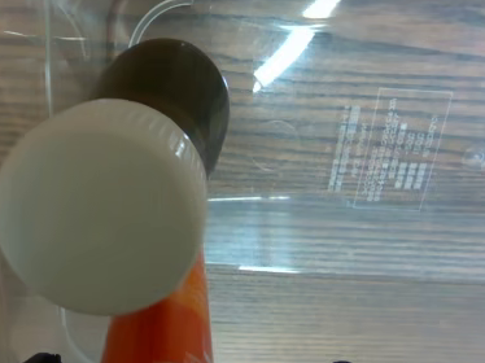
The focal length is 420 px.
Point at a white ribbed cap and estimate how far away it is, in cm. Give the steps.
Position in the image: (100, 206)
Edges: (99, 100), (99, 314)
Span in pixels = 314 − 100 = 214 px
Real span ≈ 3.0 cm
Depth = focal length × real span / span in pixels = 420 × 3.0 / 214 = 5.9 cm
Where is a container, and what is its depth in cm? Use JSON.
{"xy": [405, 237], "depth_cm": 18.4}
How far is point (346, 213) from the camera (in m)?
0.179
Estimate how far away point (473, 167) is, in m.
0.172
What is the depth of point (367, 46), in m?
0.155
